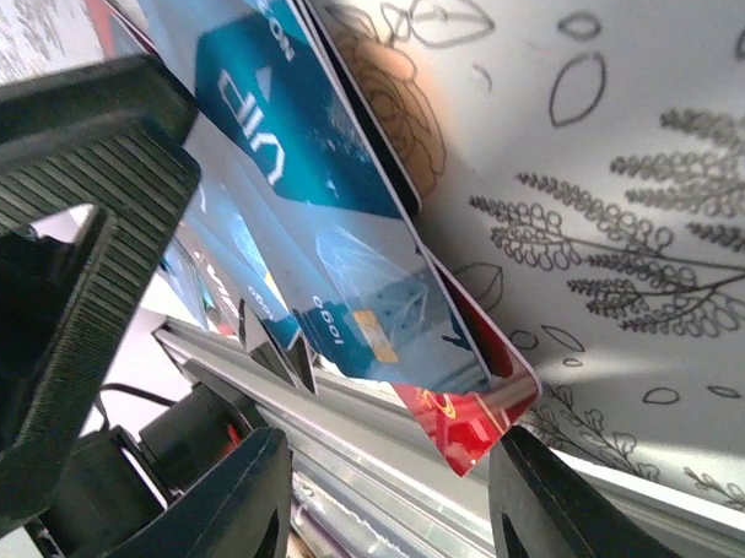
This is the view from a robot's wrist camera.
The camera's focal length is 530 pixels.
Compared with the red card near (x=470, y=417), the aluminium rail near (x=379, y=424) is, in distance from the camera, farther.
In the image, the sideways direction toward the red card near (x=470, y=417) for the gripper is right.
